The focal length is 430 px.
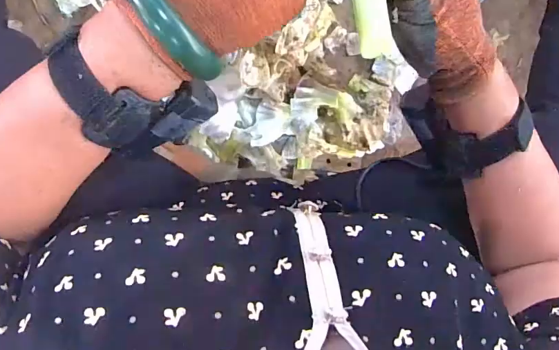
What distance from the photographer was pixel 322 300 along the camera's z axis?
0.19 meters

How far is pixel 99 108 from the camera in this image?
7.52 inches

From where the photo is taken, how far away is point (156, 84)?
0.20 meters

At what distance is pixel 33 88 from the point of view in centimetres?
18.8

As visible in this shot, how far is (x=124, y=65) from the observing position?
18.4cm

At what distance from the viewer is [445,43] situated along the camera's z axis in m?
0.23

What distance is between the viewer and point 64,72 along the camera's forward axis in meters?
0.18

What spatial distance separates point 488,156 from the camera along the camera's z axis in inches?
10.75

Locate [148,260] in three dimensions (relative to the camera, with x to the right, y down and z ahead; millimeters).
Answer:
(-58, 41, 188)

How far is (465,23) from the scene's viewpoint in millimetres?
229
